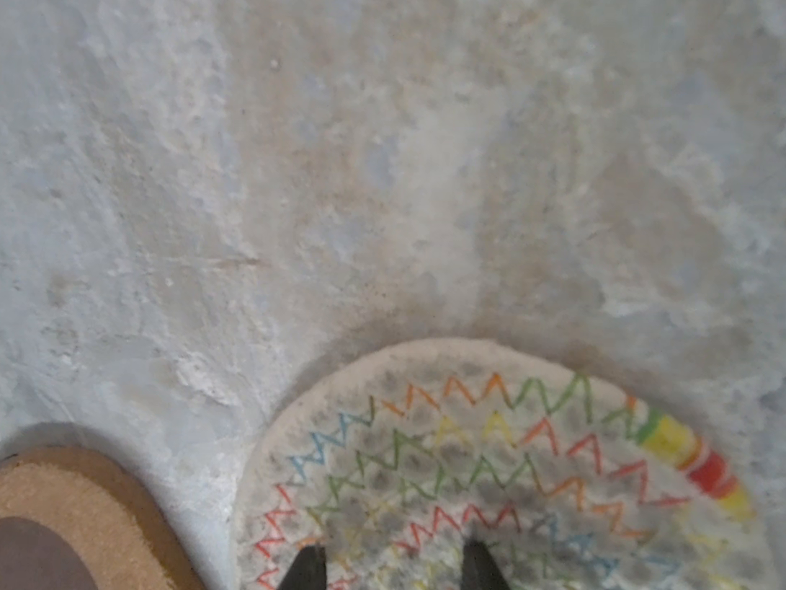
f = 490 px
[INFO] alignment offset from the tool axis to the cream woven round at pixel (509, 505): Right by 0.9 in, up by 0.5 in
[INFO] the cream woven round at pixel (509, 505) distance from viewpoint: 3.6 in
